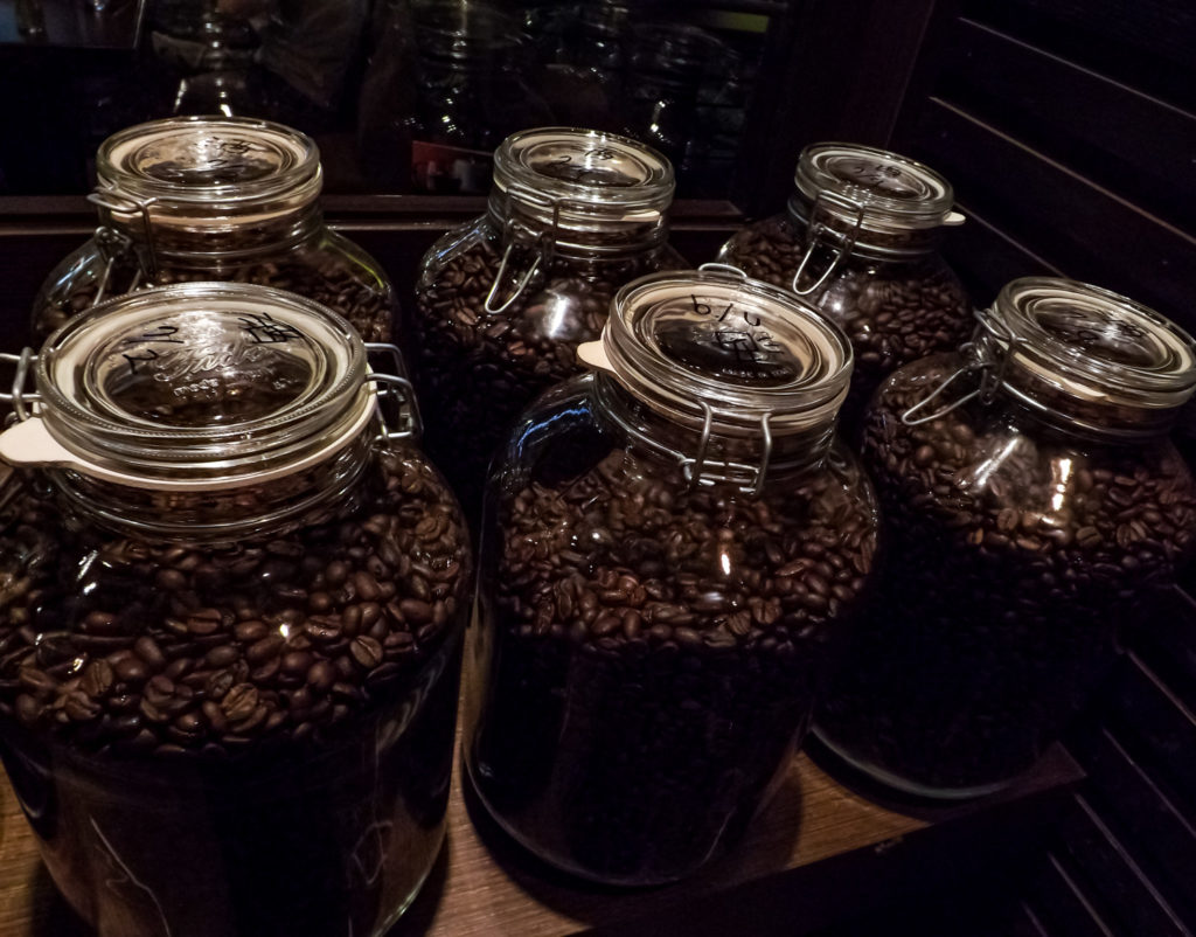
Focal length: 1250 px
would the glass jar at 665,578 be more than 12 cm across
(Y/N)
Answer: Y.
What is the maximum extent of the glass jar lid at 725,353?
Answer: 11.5 cm.
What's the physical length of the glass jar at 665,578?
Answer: 29.0 cm.
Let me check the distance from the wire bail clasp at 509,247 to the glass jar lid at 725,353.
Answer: 18.4 cm.
